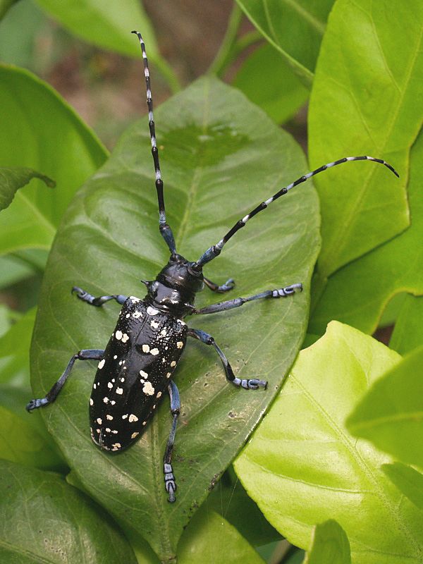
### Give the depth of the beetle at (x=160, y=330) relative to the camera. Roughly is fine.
Roughly 14 centimeters.

